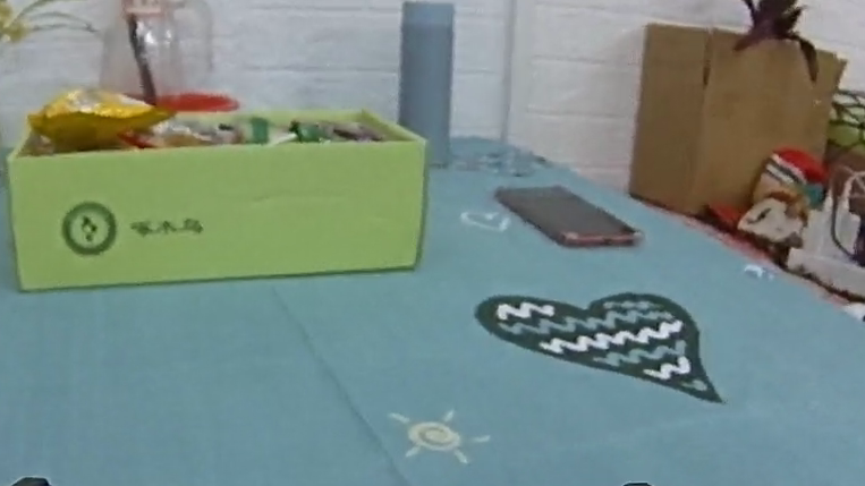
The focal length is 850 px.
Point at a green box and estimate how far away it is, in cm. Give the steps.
Position in the image: (217, 212)
Edges: (8, 202), (426, 197)
Apparent span = sqrt((426 - 8)^2 + (202 - 197)^2) = 418 px
Actual span: about 28.0 cm
Distance from the camera = focal length * actual span / apparent span = 850 * 28.0 / 418 = 56.9 cm
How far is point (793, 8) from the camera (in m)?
0.988
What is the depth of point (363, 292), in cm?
55.9
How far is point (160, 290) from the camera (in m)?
0.547
